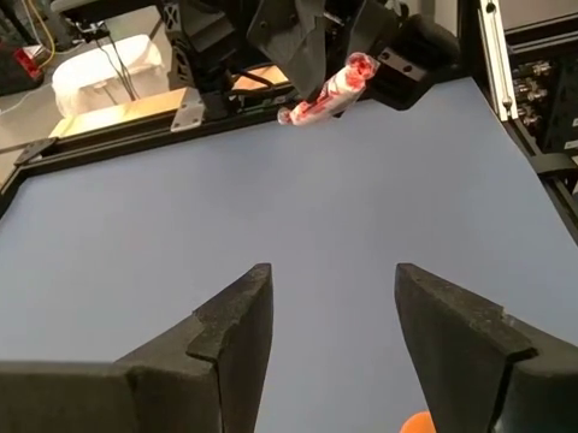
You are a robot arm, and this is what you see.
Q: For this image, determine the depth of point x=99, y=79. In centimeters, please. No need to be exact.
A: approximately 163 centimeters
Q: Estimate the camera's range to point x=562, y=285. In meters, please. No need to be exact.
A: approximately 0.30 meters
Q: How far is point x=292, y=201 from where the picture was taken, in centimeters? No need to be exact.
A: approximately 46 centimeters
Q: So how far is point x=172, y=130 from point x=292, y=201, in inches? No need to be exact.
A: approximately 10 inches
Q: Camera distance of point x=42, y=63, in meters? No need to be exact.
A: approximately 3.72 meters
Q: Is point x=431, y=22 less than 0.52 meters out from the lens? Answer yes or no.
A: yes
